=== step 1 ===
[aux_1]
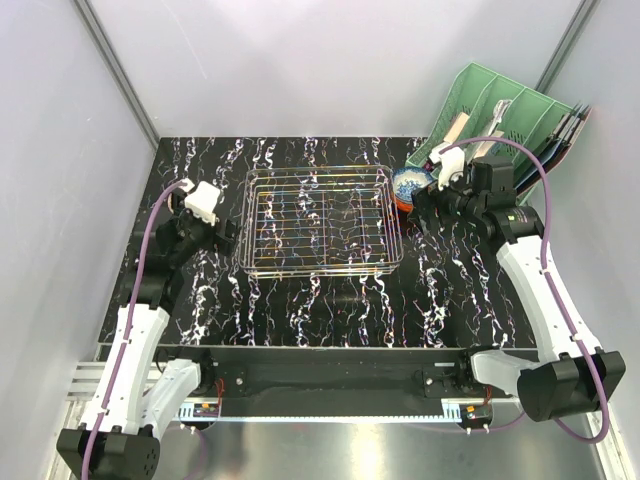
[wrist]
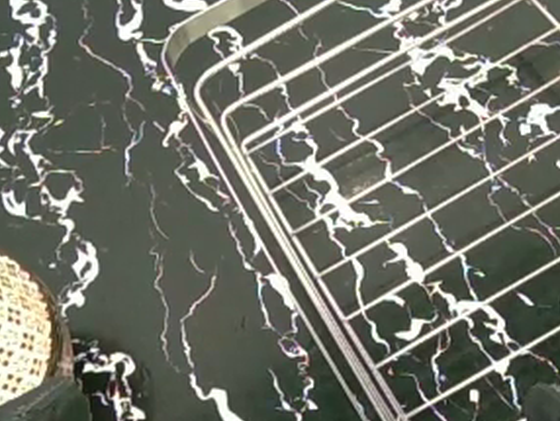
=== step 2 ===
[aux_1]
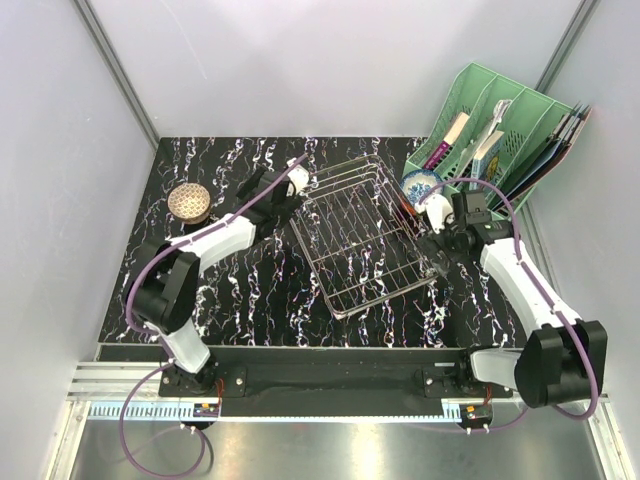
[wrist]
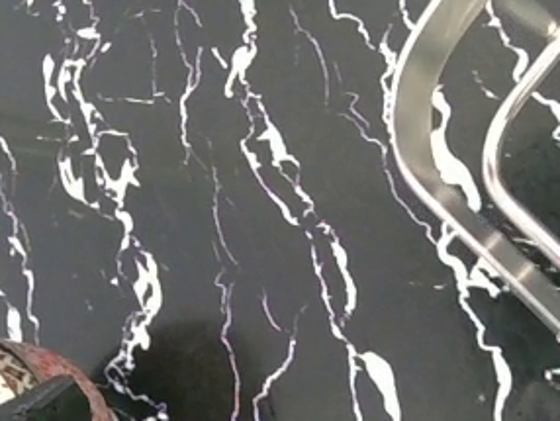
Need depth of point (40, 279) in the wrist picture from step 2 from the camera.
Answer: approx. 39.1 centimetres
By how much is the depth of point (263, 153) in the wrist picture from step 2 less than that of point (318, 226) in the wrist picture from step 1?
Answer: 14.3 centimetres
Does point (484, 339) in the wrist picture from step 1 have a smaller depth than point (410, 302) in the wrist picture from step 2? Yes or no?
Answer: no
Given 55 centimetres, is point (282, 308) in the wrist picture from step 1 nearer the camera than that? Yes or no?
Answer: yes
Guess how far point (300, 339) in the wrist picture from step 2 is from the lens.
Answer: approx. 28.6 centimetres
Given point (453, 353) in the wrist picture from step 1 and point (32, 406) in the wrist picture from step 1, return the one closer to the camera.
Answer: point (32, 406) in the wrist picture from step 1
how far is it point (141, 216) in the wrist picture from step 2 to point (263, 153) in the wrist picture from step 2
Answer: approx. 7.3 centimetres
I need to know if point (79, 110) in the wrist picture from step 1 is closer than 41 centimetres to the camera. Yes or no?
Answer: no
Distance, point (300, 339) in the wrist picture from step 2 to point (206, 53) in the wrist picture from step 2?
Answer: approx. 12.6 centimetres
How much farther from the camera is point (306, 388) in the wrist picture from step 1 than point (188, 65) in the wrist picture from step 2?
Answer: 6.6 centimetres
